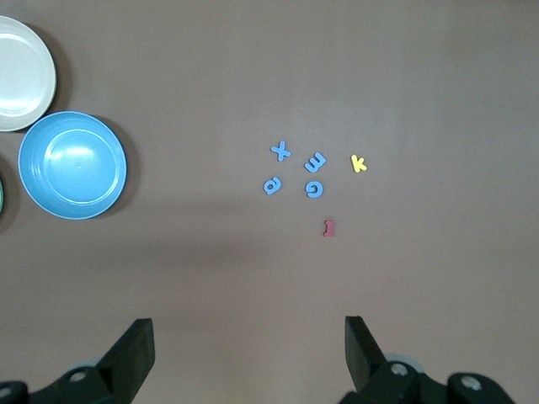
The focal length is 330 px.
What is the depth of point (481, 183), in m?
0.628
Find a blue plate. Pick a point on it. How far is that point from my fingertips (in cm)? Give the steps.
Where the fingertips would meet: at (249, 322), depth ≈ 16.4 cm
Blue plate: at (72, 165), depth ≈ 61.4 cm
Ahead = object depth - fingertip depth = 61.4 - 16.4 = 45.0 cm
Right of the fingertips ≈ -36.6 cm
Down from the fingertips ≈ -13.2 cm
Total distance = √(ahead² + right² + down²) = √(45.0² + (-36.6)² + (-13.2)²) = 59.5 cm
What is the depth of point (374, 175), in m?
0.625
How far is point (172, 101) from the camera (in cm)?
60.7
